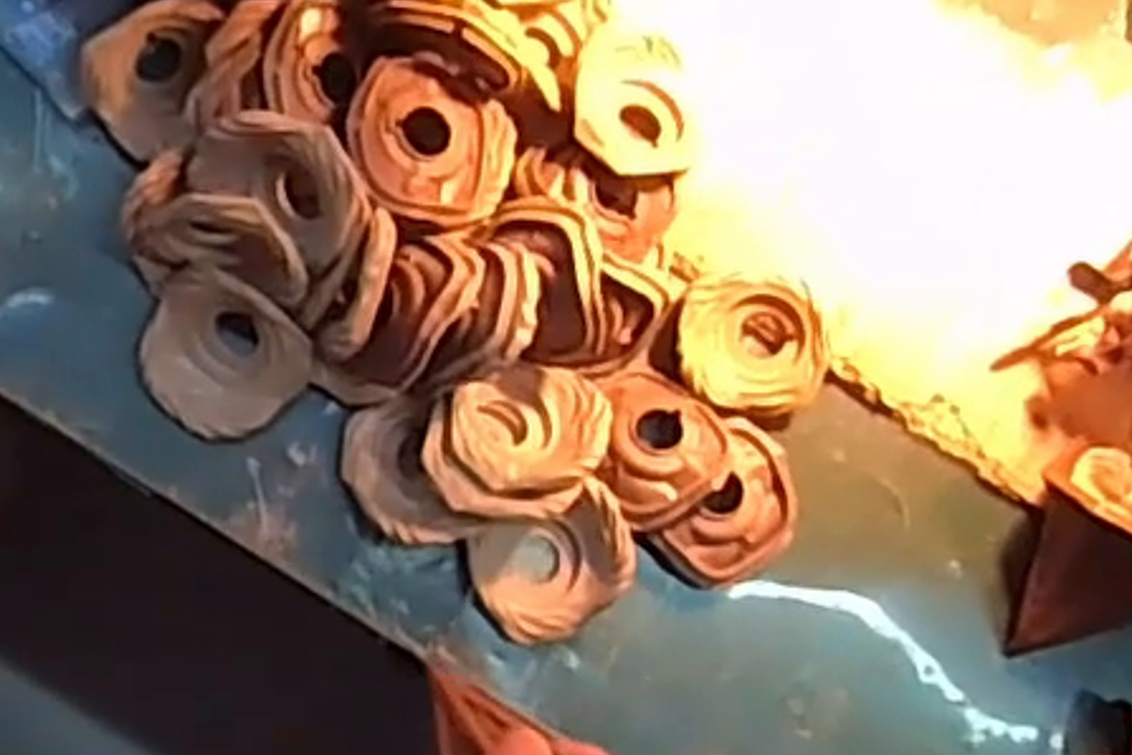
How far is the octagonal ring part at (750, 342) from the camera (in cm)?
48.0
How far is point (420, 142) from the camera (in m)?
0.439
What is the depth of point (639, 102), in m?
0.465
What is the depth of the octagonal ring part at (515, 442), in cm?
45.7
